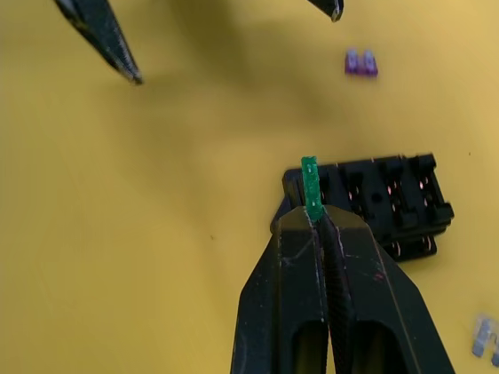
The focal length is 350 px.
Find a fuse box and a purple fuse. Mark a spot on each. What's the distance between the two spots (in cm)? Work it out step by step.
Fuse box: at (381, 204), depth: about 14.3 cm
Purple fuse: at (360, 63), depth: about 19.5 cm
Difference across the image: about 7.7 cm
Depth difference = 19.5 - 14.3 = 5.2 cm
Distance = sqrt(difference across the image^2 + depth difference^2) = sqrt(7.7^2 + 5.2^2) = 9.3 cm
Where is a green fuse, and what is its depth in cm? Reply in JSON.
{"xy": [309, 184], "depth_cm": 10.1}
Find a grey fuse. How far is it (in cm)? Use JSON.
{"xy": [494, 338], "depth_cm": 15.5}
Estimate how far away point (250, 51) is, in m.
0.188
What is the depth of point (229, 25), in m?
0.190
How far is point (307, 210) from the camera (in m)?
0.091
